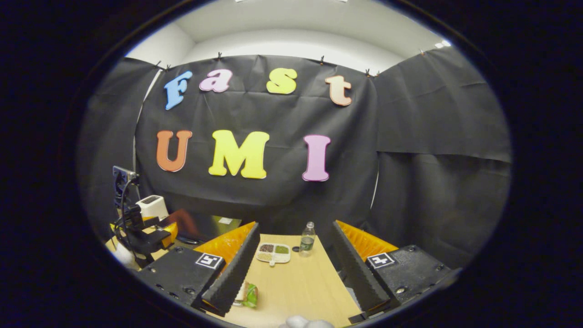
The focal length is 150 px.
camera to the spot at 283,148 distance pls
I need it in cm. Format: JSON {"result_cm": 80.4}
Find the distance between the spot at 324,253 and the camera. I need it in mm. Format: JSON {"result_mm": 581}
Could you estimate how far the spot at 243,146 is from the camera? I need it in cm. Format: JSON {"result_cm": 78.4}
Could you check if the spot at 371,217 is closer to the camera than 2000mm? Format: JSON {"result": true}
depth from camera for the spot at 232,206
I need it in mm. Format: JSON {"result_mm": 783}
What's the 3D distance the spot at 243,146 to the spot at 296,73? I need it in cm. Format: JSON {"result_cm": 64.8}
